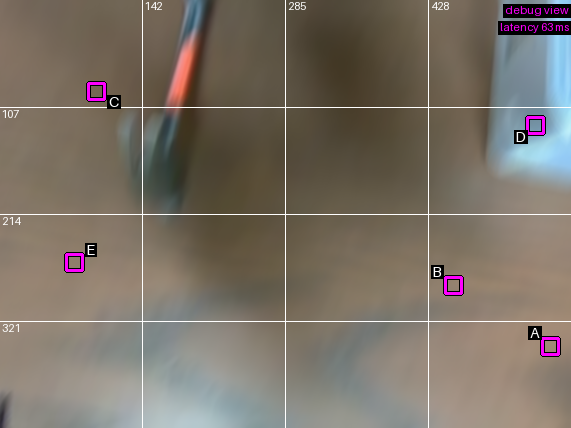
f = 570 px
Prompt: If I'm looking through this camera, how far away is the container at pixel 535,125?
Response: The camera sees the container at pixel 535,125 at a depth of 22 centimeters.

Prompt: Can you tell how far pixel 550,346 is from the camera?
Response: The distance from the camera to pixel 550,346 is 27 centimeters.

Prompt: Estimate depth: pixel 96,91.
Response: Along the camera's viewing axis, pixel 96,91 is 29 centimeters out.

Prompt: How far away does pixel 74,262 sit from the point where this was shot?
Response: From the lens, pixel 74,262 is about 27 centimeters away.

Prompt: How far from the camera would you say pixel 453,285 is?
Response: The distance from the camera to pixel 453,285 comes out to 28 centimeters.

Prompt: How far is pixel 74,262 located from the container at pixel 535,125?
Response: As the crow flies, pixel 74,262 to the container at pixel 535,125 is 21 centimeters.

